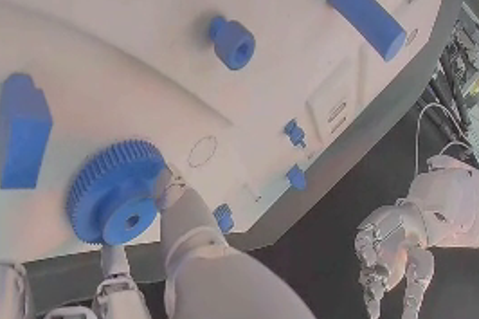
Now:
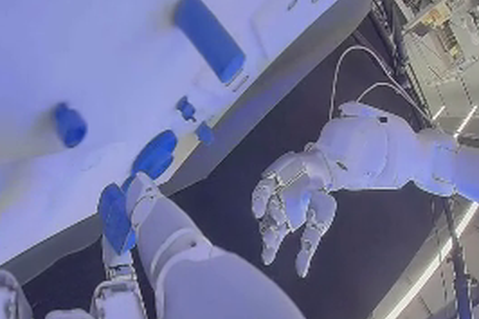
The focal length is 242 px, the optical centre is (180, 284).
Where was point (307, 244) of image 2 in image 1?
[411, 300]
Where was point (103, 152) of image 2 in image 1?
[224, 143]
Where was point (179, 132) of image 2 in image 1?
[280, 165]
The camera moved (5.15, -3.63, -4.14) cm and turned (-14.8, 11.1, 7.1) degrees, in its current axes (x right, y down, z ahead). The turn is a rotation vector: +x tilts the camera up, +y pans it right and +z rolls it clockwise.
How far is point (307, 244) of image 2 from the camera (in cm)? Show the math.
Same point in image 1: (411, 300)
Lens distortion: too large to triangulate
Estimated depth: about 29.1 cm
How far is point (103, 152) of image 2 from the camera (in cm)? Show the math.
Same point in image 1: (224, 143)
Lens distortion: too large to triangulate
Estimated depth: about 17.9 cm
